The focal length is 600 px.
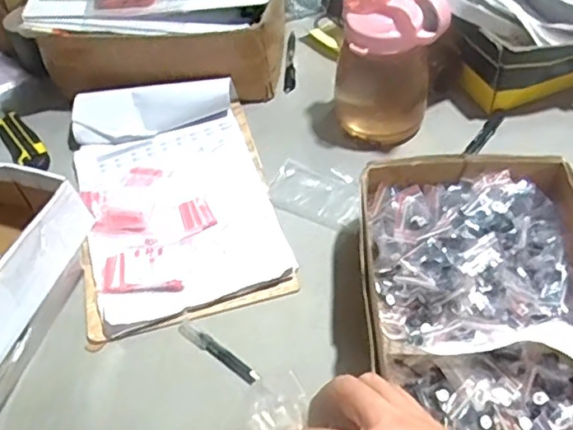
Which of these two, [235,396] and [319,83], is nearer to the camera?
[235,396]

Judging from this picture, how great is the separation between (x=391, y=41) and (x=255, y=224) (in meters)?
0.26

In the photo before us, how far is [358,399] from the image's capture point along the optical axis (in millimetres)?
402

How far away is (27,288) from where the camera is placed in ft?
1.82

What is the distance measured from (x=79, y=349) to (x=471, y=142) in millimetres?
517

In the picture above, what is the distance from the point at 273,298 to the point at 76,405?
216 mm

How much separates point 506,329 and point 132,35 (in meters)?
0.57

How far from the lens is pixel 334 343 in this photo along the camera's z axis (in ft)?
1.96

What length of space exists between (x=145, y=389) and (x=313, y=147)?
0.37m

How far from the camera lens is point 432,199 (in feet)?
2.03

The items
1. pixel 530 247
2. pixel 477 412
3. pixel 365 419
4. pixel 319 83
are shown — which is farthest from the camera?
pixel 319 83

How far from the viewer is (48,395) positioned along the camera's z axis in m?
0.57

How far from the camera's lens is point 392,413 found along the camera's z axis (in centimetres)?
38.7

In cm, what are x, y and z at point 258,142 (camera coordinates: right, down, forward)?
(-3.7, -9.4, 78.7)

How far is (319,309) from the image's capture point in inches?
24.51

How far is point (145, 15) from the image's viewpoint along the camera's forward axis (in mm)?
778

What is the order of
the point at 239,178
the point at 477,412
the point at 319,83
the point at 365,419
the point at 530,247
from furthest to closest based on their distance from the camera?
the point at 319,83 → the point at 239,178 → the point at 530,247 → the point at 477,412 → the point at 365,419

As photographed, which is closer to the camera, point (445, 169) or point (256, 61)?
point (445, 169)

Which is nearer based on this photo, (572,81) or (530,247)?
(530,247)

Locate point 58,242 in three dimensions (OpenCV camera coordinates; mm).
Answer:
(-217, 26, 576)

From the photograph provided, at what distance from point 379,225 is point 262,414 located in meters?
0.25

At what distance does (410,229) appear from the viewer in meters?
0.61

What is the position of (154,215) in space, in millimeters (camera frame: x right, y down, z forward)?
(-152, 0, 693)
